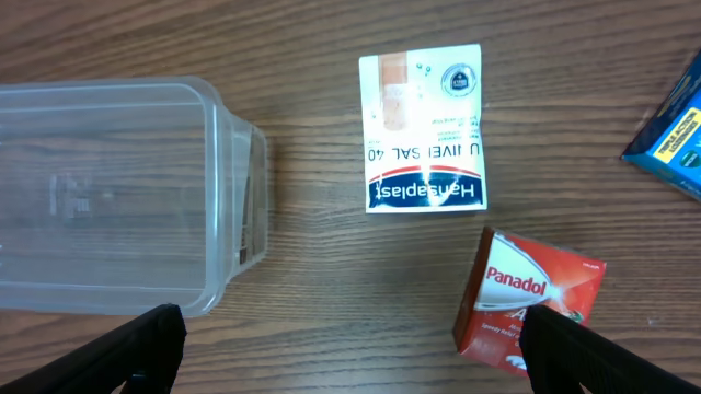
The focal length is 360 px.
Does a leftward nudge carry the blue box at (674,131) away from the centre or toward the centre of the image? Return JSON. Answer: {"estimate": "toward the centre"}
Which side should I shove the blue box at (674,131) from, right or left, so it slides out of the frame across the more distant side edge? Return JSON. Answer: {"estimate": "right"}
